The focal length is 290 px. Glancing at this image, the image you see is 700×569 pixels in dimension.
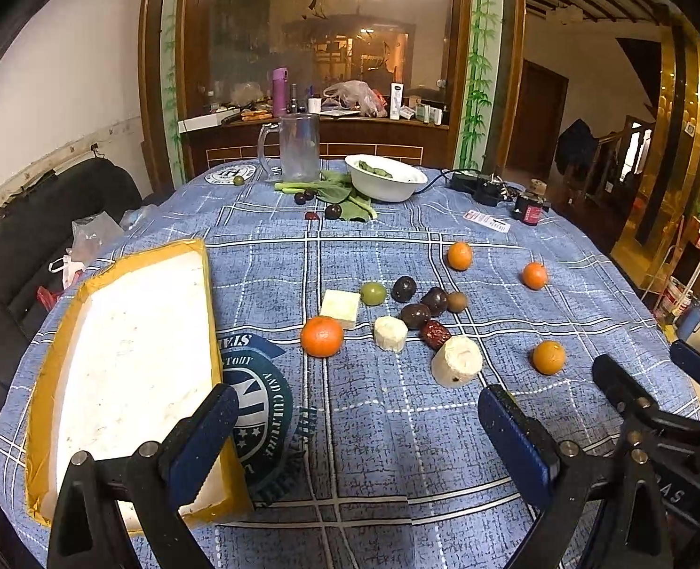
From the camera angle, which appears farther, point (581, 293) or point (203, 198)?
point (203, 198)

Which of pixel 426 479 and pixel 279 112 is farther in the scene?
pixel 279 112

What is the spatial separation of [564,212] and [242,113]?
3.19 metres

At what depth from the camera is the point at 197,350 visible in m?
0.23

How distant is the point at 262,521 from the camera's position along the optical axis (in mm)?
126

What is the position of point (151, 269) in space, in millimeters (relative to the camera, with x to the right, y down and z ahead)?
(-245, -22, 296)

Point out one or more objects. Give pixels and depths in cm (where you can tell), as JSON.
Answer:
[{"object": "small red jar", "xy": [529, 210], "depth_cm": 47.5}, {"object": "red date", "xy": [434, 333], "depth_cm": 23.9}, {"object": "white bowl", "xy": [386, 178]}, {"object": "tangerine", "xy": [321, 336], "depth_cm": 22.3}, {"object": "blue checked cloth", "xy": [388, 437], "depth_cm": 17.6}, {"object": "glass mug", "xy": [298, 148]}]

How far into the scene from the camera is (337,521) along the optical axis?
0.13 m

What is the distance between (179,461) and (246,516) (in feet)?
0.39

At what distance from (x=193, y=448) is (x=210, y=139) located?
4.552 feet

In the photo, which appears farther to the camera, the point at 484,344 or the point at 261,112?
the point at 261,112

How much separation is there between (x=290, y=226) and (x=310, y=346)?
0.21m

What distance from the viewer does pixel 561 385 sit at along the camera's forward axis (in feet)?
0.66

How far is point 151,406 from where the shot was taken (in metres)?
0.18

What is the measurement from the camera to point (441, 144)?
1.10 metres

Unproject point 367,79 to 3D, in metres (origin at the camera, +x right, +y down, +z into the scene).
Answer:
(0.069, -0.931, 1.069)

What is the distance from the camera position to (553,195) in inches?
120.16

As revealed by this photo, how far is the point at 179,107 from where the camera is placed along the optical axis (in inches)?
39.45
